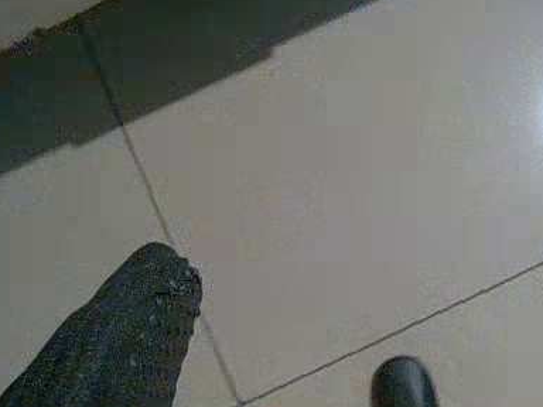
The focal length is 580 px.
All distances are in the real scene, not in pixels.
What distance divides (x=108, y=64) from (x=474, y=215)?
0.491 metres

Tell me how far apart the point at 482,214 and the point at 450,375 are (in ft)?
0.615

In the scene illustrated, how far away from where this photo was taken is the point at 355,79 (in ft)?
2.285

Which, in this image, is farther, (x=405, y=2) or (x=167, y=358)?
(x=405, y=2)

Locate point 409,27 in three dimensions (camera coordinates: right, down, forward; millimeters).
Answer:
(170, -216, 700)

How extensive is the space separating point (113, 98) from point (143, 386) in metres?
0.709

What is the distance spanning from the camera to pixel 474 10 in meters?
0.693

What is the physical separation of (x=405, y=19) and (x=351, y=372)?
0.431m

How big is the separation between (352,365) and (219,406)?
15.8cm

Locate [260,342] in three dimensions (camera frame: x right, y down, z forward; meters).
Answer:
(-0.012, 0.160, 0.650)

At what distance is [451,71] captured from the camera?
26.82 inches

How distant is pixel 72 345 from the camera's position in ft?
0.240

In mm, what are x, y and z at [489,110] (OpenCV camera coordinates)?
(260, -111, 665)

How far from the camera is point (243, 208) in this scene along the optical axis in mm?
689

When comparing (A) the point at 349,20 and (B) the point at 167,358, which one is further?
(A) the point at 349,20

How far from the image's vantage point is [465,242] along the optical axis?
0.635m

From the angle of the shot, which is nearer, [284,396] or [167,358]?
[167,358]

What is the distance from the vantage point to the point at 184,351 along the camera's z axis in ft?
0.323

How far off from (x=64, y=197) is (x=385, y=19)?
1.490ft

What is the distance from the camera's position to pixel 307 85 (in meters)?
0.704

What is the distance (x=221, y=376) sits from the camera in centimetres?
64.9
